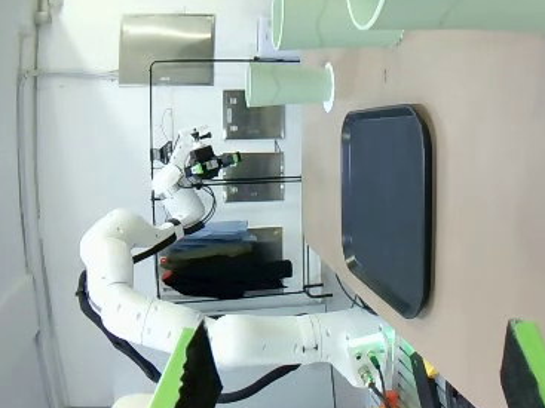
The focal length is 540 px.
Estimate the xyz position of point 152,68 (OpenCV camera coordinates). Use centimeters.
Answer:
(-103.1, -111.8, 437.7)

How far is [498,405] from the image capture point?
455 millimetres

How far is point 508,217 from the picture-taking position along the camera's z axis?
433 mm

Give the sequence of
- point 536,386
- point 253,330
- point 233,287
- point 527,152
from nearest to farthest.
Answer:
point 536,386 → point 527,152 → point 253,330 → point 233,287

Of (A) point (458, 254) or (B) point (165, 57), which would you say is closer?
(A) point (458, 254)

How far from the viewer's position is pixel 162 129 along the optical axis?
4436 millimetres

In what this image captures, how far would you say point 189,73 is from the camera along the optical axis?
4.421 m

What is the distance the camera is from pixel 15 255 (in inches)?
152.56

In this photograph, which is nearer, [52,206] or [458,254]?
[458,254]

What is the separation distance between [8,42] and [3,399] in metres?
2.562

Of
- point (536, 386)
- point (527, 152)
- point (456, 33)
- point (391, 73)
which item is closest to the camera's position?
point (536, 386)

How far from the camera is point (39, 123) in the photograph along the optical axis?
14.099ft

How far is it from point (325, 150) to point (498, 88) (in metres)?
0.635

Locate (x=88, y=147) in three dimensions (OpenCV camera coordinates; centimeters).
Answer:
(-156.3, -46.0, 437.3)

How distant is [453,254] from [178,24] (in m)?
4.252

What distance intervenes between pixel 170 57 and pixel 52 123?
3.774 ft

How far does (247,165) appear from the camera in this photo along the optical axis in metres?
4.539

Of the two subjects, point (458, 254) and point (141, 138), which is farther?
point (141, 138)

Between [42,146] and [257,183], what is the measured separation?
6.193 ft

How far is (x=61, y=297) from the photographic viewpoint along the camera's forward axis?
14.628ft

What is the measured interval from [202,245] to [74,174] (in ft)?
4.095

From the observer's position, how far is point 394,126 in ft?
2.217

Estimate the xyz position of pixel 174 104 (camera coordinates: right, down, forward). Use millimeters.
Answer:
(-832, -821, 4425)
